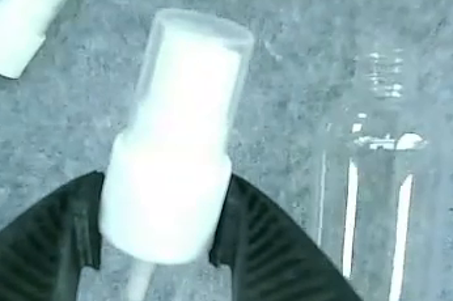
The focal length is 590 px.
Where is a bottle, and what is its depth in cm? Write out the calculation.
Position in the image: (377, 202)
Edges: (313, 208), (441, 217)
Apparent size = √((441 - 313)² + (217 - 208)²) = 128 px
Actual size ≈ 4.5 cm
Depth = focal length · actual size / apparent size = 590 · 4.5 / 128 = 20.7 cm
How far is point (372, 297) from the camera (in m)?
0.217
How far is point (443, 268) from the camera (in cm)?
21.3
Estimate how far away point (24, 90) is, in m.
0.206
